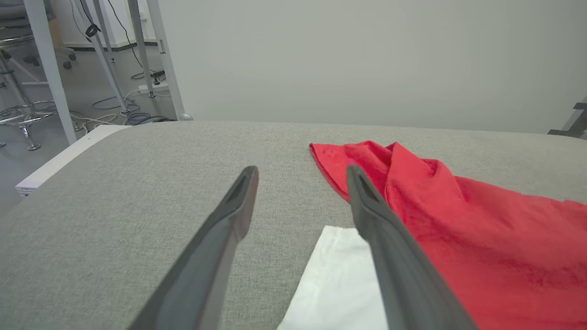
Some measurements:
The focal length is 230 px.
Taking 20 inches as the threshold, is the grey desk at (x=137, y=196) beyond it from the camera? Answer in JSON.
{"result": false}
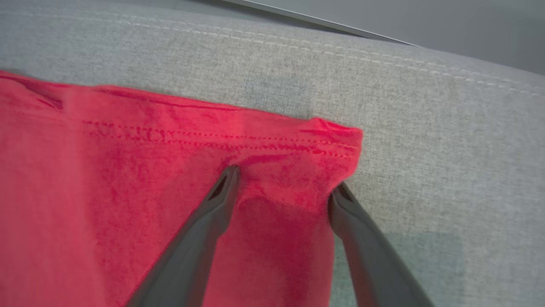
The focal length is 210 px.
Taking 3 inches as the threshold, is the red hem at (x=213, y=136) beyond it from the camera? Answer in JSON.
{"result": true}
